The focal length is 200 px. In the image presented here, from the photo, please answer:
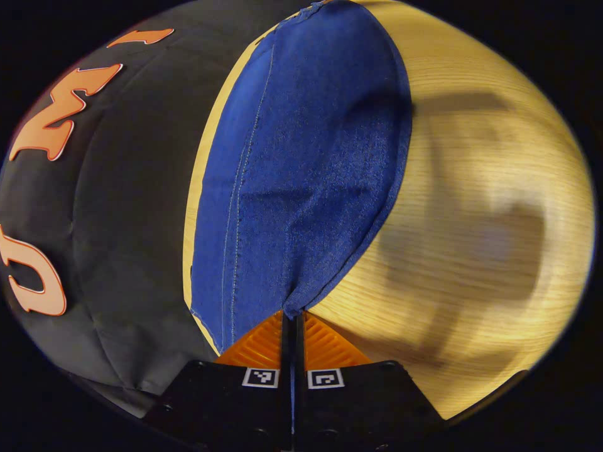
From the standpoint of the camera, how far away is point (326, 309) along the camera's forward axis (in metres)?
0.136

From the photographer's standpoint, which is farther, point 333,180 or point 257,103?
point 257,103

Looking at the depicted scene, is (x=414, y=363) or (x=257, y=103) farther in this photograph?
(x=257, y=103)

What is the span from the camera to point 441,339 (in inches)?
2.93

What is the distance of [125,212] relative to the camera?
14.24 inches

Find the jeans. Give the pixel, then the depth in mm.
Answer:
(300, 162), 151 mm

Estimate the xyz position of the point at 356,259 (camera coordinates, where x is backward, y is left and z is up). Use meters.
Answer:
(-0.122, -0.035, -0.024)

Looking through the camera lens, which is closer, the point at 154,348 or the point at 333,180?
the point at 333,180

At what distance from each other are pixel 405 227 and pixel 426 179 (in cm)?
3.3

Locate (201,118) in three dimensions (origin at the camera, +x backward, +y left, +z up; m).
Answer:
(-0.508, 0.318, 0.399)

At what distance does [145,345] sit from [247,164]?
0.697 meters

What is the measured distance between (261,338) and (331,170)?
128mm

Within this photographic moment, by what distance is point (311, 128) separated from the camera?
143 millimetres

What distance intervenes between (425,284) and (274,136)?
178 millimetres

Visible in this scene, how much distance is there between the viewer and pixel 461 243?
0.077 m

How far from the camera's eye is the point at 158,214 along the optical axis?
0.456m

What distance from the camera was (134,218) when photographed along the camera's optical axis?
390mm

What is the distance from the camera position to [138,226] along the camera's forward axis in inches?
15.79
